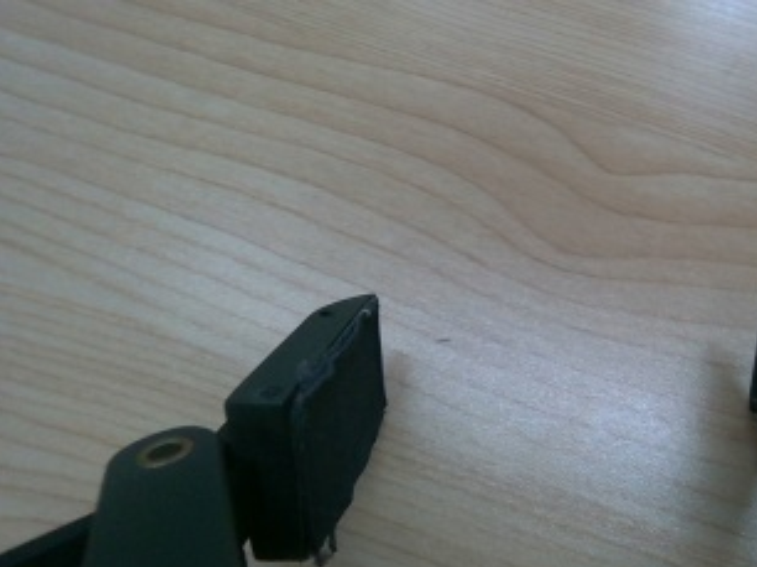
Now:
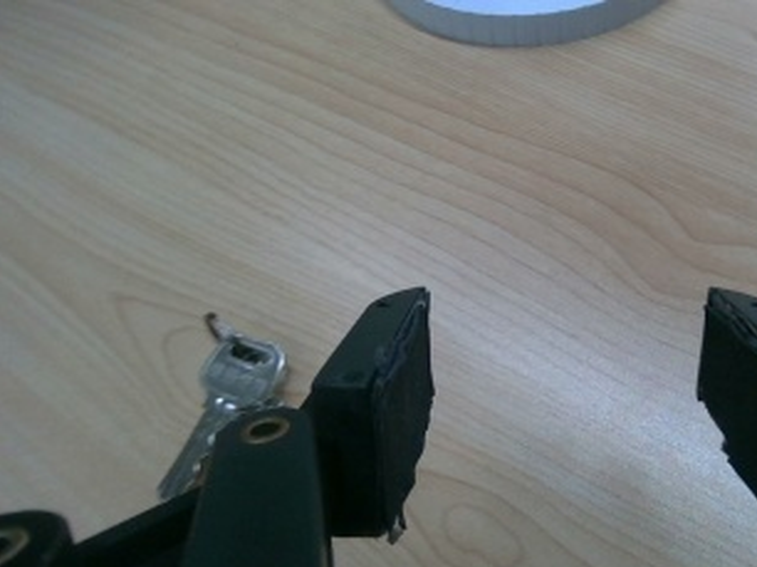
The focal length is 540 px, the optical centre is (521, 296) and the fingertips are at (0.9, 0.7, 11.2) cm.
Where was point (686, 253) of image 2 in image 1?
[599, 193]
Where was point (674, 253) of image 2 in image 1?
[581, 195]
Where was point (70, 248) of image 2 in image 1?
out of view
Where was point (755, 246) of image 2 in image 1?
[693, 172]
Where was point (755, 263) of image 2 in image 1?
[697, 196]
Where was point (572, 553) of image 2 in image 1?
out of view
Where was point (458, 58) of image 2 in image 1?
out of view
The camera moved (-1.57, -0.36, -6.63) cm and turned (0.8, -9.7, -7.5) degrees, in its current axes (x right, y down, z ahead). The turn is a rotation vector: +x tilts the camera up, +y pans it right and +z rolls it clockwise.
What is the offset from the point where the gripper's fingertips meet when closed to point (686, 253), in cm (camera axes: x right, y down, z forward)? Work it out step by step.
Match in image 1: (599, 193)
Lens distortion: small
Without the rotation = (599, 193) rotated by (-0.8, 9.7, 7.5) degrees = (708, 214)
Parallax in y = 214 − 253 = -39 px
Pixels from centre = 214 − 296 = -82 px
Depth = (focal length × move down − pixels from centre × move ahead) / parallax = (540 × (-0.36) − (-82) × (-6.63)) / (-39) = (-194.4 − 543.66) / (-39) = -738.06 / (-39) = 18.9 cm
Right of the camera = (x − centre x) × depth / focal length = (686 − 521) × 18.9 / 540 = 5.8 cm
Down from the camera = (y − centre y) × depth / focal length = (253 − 296) × 18.9 / 540 = -1.5 cm
From the fingertips = (right, down, depth) − fingertips = (5.8, -1.5, 18.9) − (0.9, 0.7, 11.2) = (4.9, -2.2, 7.7) cm
If I closed now, would that point be between the fingertips? no
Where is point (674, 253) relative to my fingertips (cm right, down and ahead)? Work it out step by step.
Match in image 1: (581, 195)
Lens distortion: small
Without the rotation = (581, 195) rotated by (-0.8, 9.7, 7.5) degrees = (689, 214)
Parallax in y = 214 − 253 = -39 px
Pixels from centre = 214 − 296 = -82 px
Depth = (focal length × move down − pixels from centre × move ahead) / parallax = (540 × (-0.36) − (-82) × (-6.63)) / (-39) = (-194.4 − 543.66) / (-39) = -738.06 / (-39) = 18.9 cm
Right of the camera = (x − centre x) × depth / focal length = (674 − 521) × 18.9 / 540 = 5.4 cm
Down from the camera = (y − centre y) × depth / focal length = (253 − 296) × 18.9 / 540 = -1.5 cm
From the fingertips = (right, down, depth) − fingertips = (5.4, -1.5, 18.9) − (0.9, 0.7, 11.2) = (4.5, -2.2, 7.7) cm
If I closed now, would that point be between the fingertips? no
